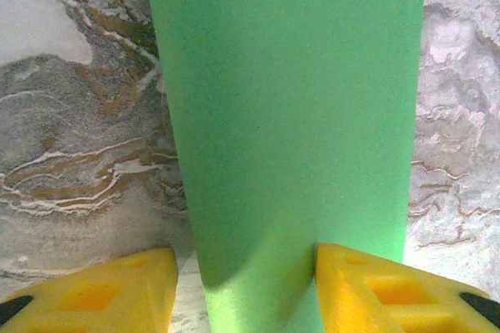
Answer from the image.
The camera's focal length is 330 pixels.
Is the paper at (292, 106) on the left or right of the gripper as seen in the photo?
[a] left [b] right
b
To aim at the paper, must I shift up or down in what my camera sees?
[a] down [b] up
b
